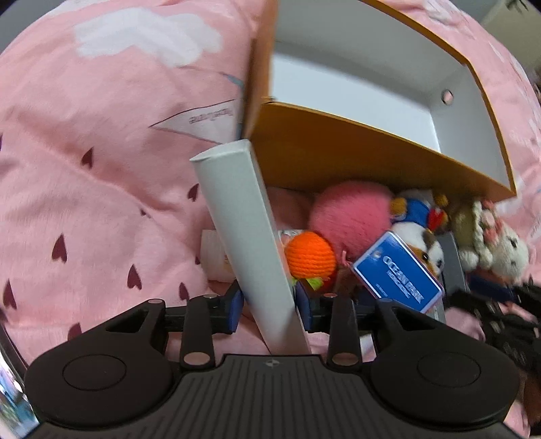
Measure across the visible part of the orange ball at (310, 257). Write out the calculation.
Actual size ≈ 3.9 cm
Edges: (304, 231), (315, 277)
Size in the image = sqrt((315 - 304)^2 + (277 - 231)^2) = 47 px
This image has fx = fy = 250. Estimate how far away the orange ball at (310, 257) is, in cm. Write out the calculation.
Depth = focal length * actual size / size in the image = 250 * 3.9 / 47 = 20.7 cm
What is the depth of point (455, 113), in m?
0.29
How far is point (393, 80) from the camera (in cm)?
33.8
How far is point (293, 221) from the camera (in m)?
0.25
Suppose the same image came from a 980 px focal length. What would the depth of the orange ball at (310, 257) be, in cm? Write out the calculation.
Depth = focal length * actual size / size in the image = 980 * 3.9 / 47 = 81.3 cm
